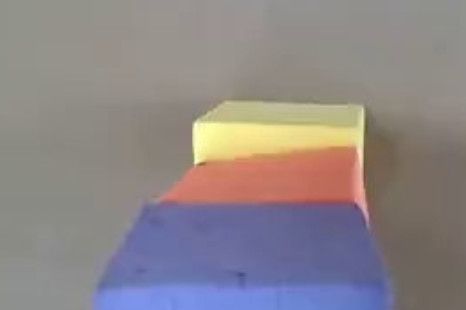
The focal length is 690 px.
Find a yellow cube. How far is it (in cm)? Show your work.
Location: (239, 129)
Edge pixels: (192, 132), (363, 125)
Span in the image = sqrt((363 - 192)^2 + (132 - 125)^2) = 171 px
Real span ≈ 6.4 cm
Depth = focal length * real span / span in the image = 690 * 6.4 / 171 = 25.8 cm
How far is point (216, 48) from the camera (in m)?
0.30
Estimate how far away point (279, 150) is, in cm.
24.9
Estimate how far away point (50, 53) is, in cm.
31.1
